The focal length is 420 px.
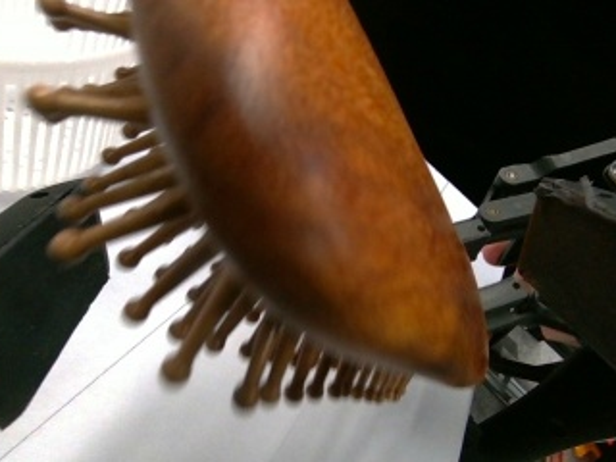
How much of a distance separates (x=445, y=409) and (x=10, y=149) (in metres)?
0.316

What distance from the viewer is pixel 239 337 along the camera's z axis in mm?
246

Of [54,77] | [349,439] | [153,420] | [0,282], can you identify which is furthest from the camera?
[349,439]

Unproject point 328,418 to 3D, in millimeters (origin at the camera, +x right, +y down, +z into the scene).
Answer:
(12, 112, 249)

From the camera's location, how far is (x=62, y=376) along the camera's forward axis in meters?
0.185

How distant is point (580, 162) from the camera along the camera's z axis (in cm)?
17.9

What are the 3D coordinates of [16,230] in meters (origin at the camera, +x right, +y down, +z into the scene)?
(-0.045, 0.000, 0.062)

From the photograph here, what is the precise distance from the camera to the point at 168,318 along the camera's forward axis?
0.228 metres

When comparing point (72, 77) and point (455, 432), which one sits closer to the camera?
point (72, 77)

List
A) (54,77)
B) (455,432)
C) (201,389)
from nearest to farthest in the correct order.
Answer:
(54,77)
(201,389)
(455,432)

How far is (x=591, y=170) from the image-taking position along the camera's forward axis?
0.181 meters

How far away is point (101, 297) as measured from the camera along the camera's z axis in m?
0.214

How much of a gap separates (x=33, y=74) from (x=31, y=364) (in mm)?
142

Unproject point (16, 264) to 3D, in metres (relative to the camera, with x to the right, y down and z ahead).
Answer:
(-0.044, 0.005, 0.060)

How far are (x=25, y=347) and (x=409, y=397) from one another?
0.275m

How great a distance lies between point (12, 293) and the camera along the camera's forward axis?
0.196 ft

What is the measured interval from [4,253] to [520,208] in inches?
6.82

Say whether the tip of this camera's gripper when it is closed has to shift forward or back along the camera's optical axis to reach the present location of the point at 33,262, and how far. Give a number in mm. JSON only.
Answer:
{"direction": "back", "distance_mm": 44}

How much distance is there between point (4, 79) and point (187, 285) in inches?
5.37

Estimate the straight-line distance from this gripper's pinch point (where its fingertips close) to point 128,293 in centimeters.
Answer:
15.6

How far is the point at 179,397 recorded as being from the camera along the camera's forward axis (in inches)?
8.19

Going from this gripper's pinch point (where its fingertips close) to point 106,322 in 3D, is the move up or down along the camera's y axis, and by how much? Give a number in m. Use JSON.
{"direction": "down", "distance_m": 0.051}

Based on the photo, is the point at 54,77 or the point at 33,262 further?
the point at 54,77

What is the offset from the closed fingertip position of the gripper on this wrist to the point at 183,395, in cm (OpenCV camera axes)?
(-6.3, 8.9, 10.2)

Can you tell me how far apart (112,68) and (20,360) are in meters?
0.167

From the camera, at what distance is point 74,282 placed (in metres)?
0.075
